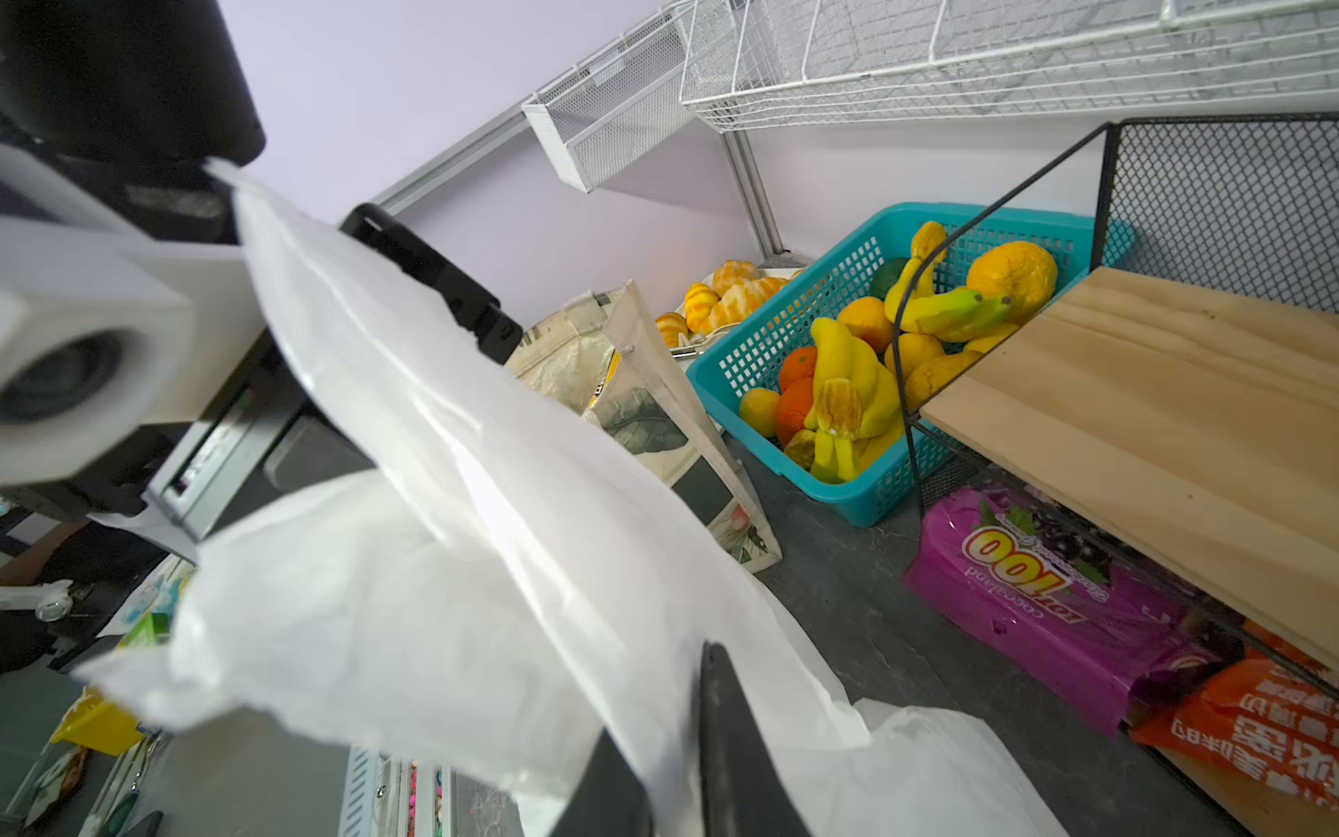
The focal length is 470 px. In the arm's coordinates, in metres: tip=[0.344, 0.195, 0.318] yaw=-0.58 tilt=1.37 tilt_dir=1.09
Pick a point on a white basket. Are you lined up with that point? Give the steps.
White basket: pixel (1123, 54)
Where the gripper would land, going straight down: (839, 830)
Error right in the image ~ 0.212 m
Error up in the image ~ 0.207 m
Image right, in the arm's axes = (cos(yaw), sin(yaw)) = (cos(-0.58), sin(-0.58)) = (0.836, -0.548)
Image up, in the arm's axes = (-sin(yaw), cos(yaw)) = (0.548, 0.836)
Move = error right * image right + error up * image up = 0.212 * (0.836, -0.548) + 0.207 * (0.548, 0.836) = (0.291, 0.057) m
Target = tip + move = (0.344, 0.195) + (0.291, 0.057) = (0.635, 0.252) m
Distance to move = sqrt(0.291**2 + 0.057**2) = 0.297 m
Lined up (within 0.02 m)? 0.297 >= 0.02, so no
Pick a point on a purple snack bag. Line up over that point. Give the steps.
Purple snack bag: pixel (1095, 637)
Where the gripper would land, going straight down: (839, 830)
Error right in the image ~ 0.138 m
Error up in the image ~ 0.074 m
Image right, in the arm's axes = (cos(yaw), sin(yaw)) = (cos(-0.58), sin(-0.58)) = (0.836, -0.548)
Image up, in the arm's axes = (-sin(yaw), cos(yaw)) = (0.548, 0.836)
Move = error right * image right + error up * image up = 0.138 * (0.836, -0.548) + 0.074 * (0.548, 0.836) = (0.156, -0.014) m
Target = tip + move = (0.344, 0.195) + (0.156, -0.014) = (0.500, 0.181) m
Distance to move = sqrt(0.156**2 + (-0.014)**2) = 0.157 m
Lined up already (within 0.02 m)? 0.157 >= 0.02, so no
